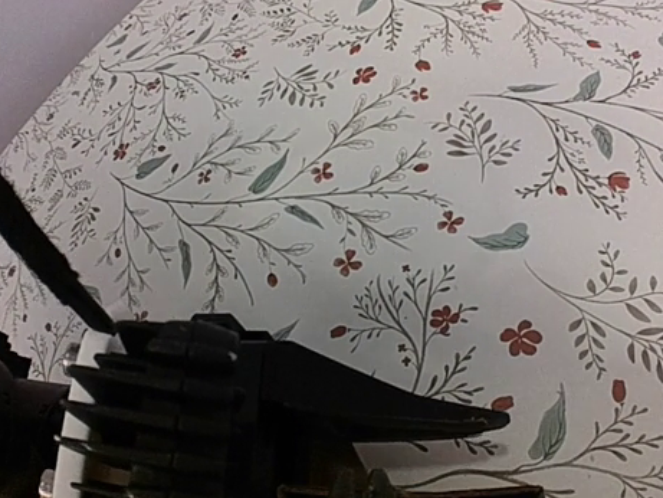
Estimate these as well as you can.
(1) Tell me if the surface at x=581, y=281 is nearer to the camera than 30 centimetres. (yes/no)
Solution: Yes.
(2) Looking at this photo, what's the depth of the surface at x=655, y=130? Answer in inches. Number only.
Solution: 8
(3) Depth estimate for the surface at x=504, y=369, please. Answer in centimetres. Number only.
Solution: 19
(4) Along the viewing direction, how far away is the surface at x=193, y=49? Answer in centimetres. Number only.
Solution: 41
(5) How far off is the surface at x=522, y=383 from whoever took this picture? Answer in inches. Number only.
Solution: 7
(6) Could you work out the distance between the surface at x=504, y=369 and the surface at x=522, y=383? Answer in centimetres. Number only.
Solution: 1
